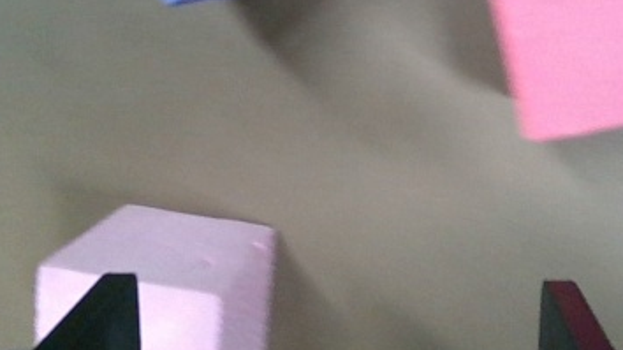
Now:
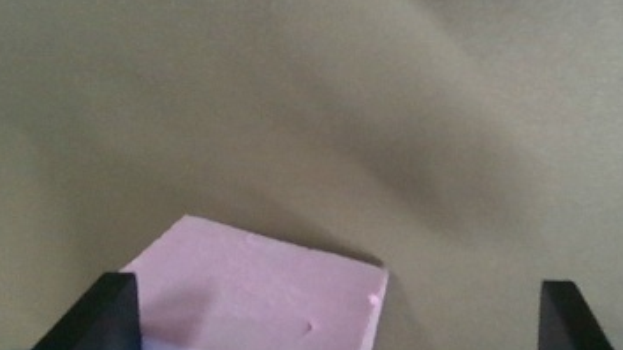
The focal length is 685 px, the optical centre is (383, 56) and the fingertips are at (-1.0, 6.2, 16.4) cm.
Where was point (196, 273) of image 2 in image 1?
[130, 238]
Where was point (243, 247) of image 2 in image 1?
[167, 220]
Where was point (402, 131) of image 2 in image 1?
[263, 134]
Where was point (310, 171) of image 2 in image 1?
[207, 166]
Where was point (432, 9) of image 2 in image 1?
[270, 50]
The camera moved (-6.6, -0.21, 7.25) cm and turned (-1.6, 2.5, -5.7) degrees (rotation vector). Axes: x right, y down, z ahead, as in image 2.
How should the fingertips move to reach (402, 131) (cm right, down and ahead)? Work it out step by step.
Same point in image 1: (263, 134)
Lens distortion: small
Without the rotation = (263, 134) rotated by (1.6, -2.5, 5.7) degrees = (226, 101)
Shift in x = 226 - 402 = -176 px
Pixels from centre = 226 - 383 = -157 px
Depth = (focal length * move right - pixels from centre * move ahead) / shift = (685 * (-6.6) - (-157) * 7.25) / (-176) = (-4521 - (-1138.25)) / (-176) = -3382.75 / (-176) = 19.2 cm
Right of the camera = (x - centre x) * depth / focal length = (402 - 383) * 19.2 / 685 = 0.5 cm
Down from the camera = (y - centre y) * depth / focal length = (131 - 56) * 19.2 / 685 = 2.1 cm
From the fingertips = (right, down, depth) - fingertips = (0.5, 2.1, 19.2) - (-1.0, 6.2, 16.4) = (1.5, -4.1, 2.8) cm
Between the fingers? no
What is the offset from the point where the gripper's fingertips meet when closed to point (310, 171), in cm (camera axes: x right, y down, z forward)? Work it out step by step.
Same point in image 1: (207, 166)
Lens distortion: small
Without the rotation = (207, 166) rotated by (1.6, -2.5, 5.7) degrees = (166, 128)
Shift in x = 166 - 310 = -144 px
Pixels from centre = 166 - 383 = -217 px
Depth = (focal length * move right - pixels from centre * move ahead) / shift = (685 * (-6.6) - (-217) * 7.25) / (-144) = (-4521 - (-1573.25)) / (-144) = -2947.75 / (-144) = 20.5 cm
Right of the camera = (x - centre x) * depth / focal length = (310 - 383) * 20.5 / 685 = -2.2 cm
Down from the camera = (y - centre y) * depth / focal length = (171 - 56) * 20.5 / 685 = 3.4 cm
From the fingertips = (right, down, depth) - fingertips = (-2.2, 3.4, 20.5) - (-1.0, 6.2, 16.4) = (-1.2, -2.8, 4.1) cm
Between the fingers? no
